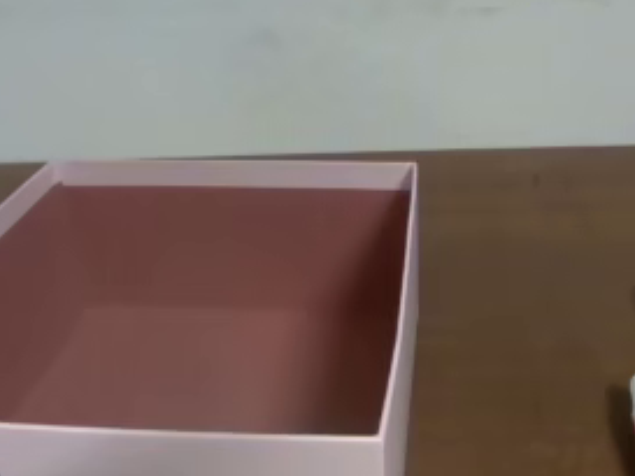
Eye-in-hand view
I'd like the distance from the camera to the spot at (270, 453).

22 cm

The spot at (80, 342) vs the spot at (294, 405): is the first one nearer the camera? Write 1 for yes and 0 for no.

0

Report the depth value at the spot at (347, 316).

42 cm

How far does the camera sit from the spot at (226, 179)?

39 cm

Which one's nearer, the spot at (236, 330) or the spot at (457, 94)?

the spot at (236, 330)

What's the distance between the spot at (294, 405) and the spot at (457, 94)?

33 cm

